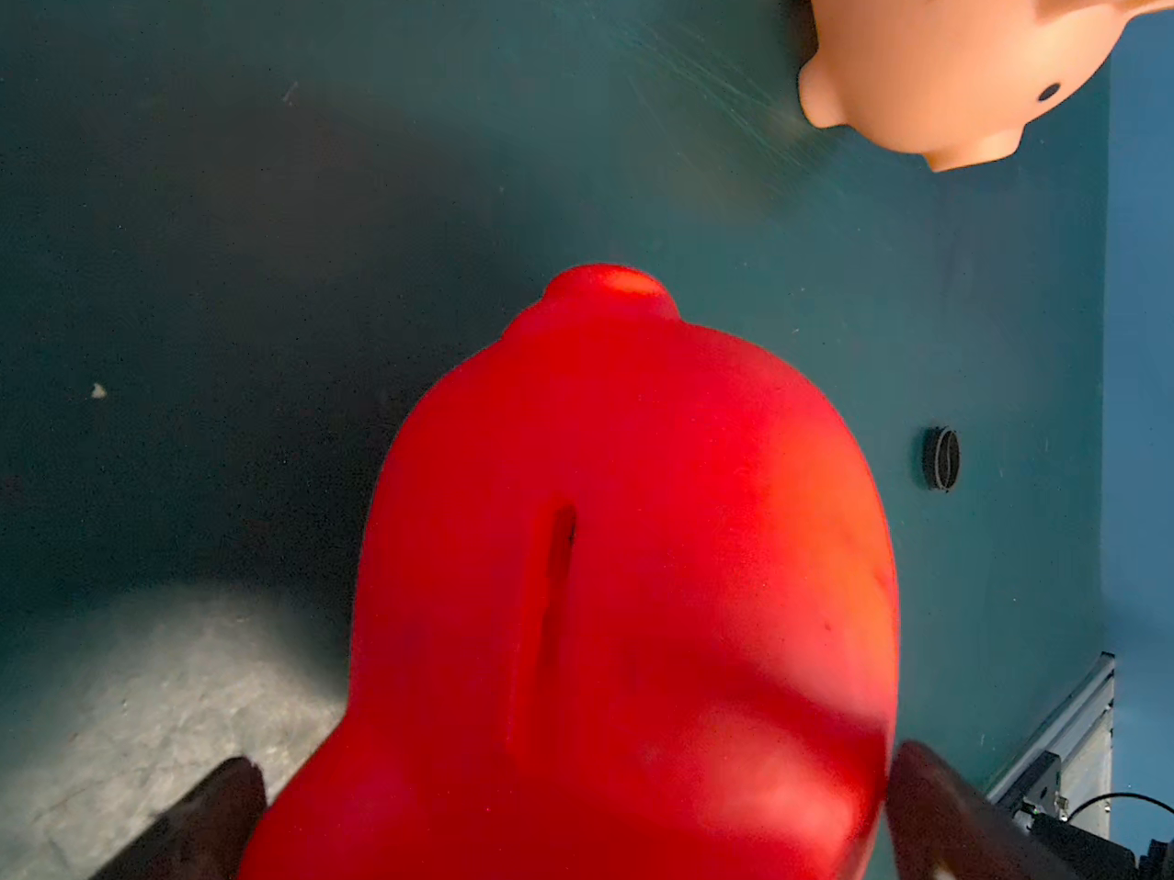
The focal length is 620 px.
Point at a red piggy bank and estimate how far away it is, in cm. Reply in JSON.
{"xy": [612, 738], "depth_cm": 7.6}
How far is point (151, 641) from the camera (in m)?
0.124
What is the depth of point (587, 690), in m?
0.078
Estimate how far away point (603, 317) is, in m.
0.104
